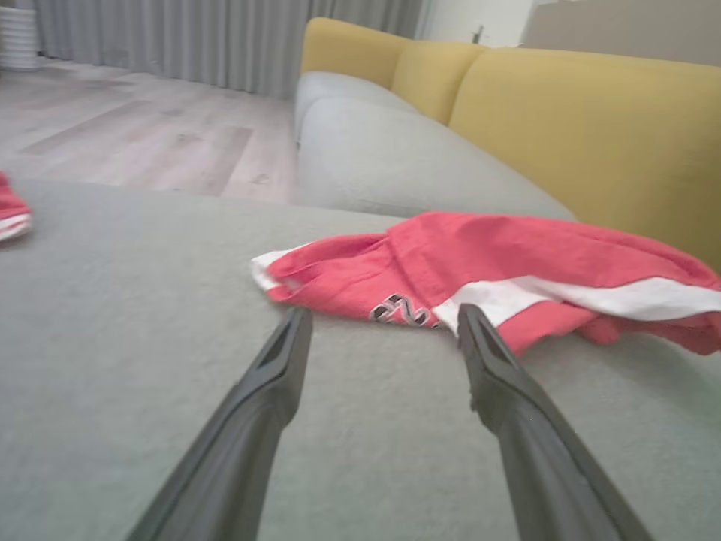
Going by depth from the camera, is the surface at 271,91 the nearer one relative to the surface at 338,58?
no

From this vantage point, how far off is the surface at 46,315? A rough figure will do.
approximately 0.2 metres

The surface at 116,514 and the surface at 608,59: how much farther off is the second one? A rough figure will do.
approximately 0.7 metres

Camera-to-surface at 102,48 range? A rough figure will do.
approximately 3.1 metres

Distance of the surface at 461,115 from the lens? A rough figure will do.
approximately 1.5 metres

